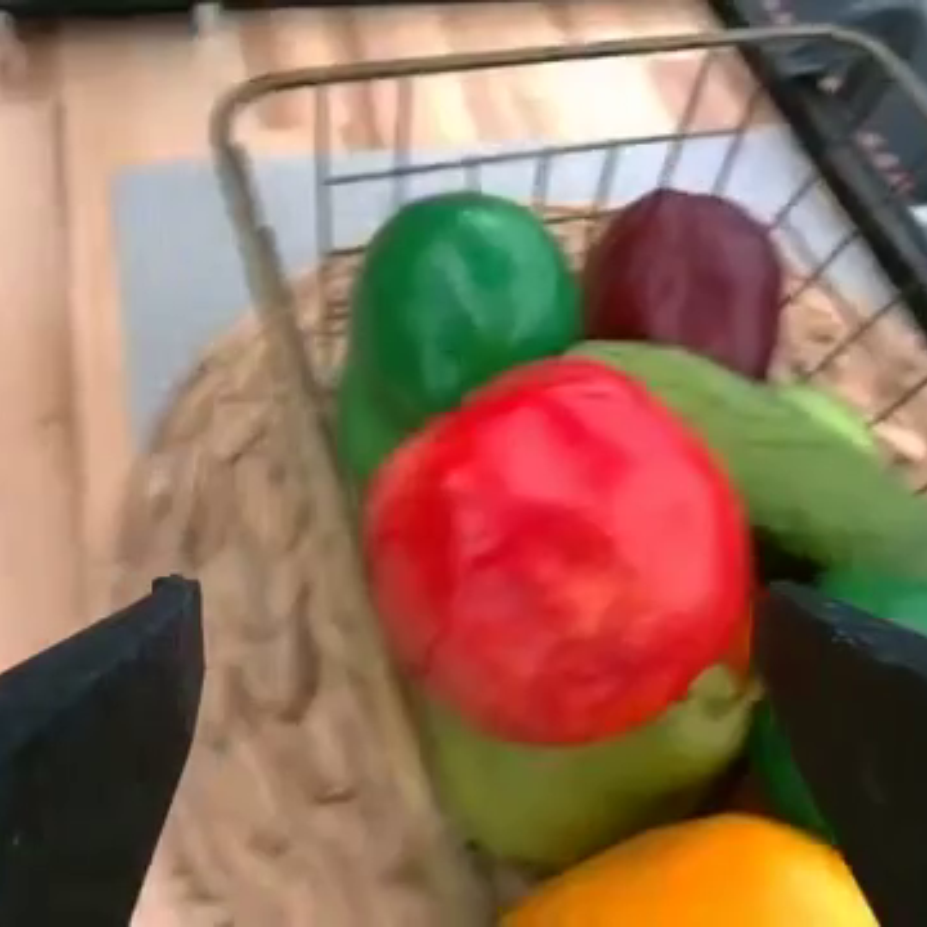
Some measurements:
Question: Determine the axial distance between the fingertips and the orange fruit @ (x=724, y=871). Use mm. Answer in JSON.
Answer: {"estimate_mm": 31}

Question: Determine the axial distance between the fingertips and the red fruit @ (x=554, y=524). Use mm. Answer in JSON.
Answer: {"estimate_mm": 45}

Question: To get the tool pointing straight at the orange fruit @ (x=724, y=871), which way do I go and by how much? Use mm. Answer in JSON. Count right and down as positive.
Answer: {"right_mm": 51, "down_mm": 77}

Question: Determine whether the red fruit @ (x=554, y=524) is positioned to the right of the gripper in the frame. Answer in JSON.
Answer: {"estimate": true}

